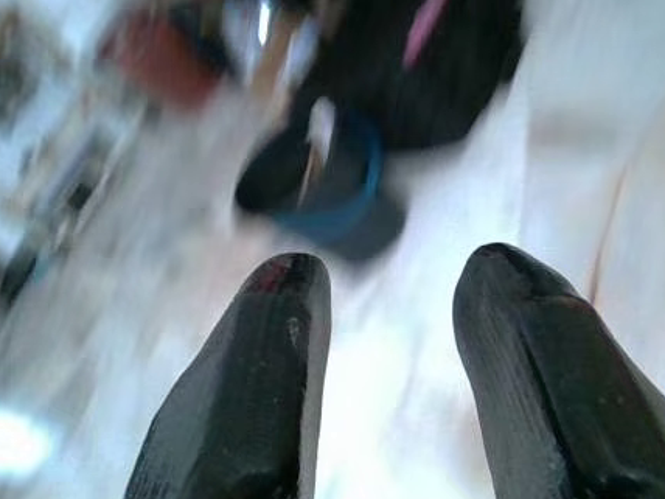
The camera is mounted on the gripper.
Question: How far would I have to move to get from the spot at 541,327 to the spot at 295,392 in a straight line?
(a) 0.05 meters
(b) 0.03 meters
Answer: b

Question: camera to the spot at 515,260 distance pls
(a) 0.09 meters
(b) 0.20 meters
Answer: a

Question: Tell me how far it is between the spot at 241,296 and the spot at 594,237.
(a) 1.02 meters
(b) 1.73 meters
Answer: a

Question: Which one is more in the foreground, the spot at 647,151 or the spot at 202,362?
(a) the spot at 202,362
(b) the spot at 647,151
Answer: a

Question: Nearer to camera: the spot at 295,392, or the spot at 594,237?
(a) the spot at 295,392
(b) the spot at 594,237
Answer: a

